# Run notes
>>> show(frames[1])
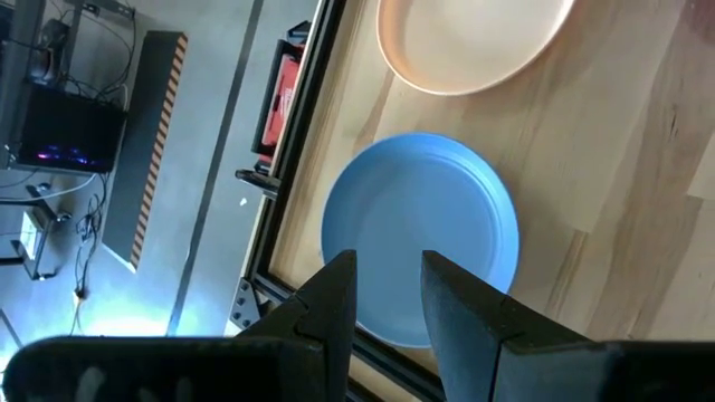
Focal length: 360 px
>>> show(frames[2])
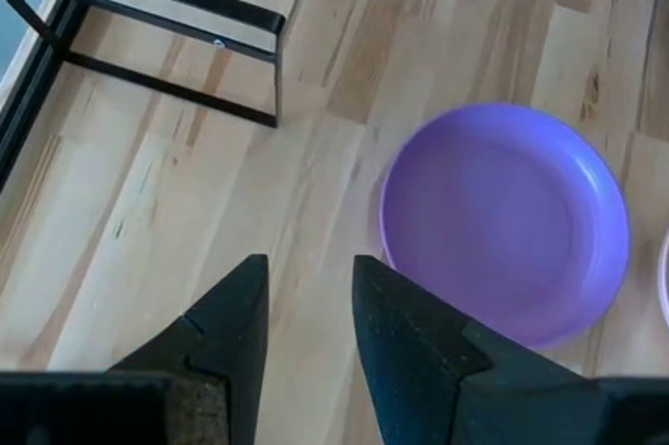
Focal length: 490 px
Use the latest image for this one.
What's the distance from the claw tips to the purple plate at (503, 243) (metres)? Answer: 0.346 m
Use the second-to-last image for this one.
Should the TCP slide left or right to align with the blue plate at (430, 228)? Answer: Right
